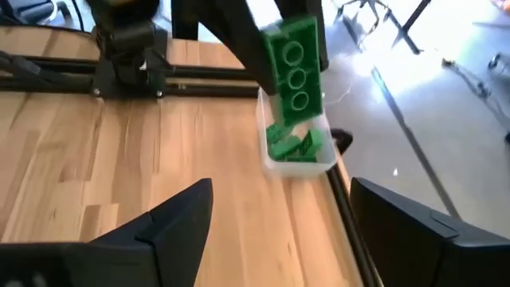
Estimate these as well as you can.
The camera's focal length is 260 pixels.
i need the depth for the green block at <289, 36>
Answer in m.
0.152
How much length does the green block at <289, 36> have? Answer in m.
0.065
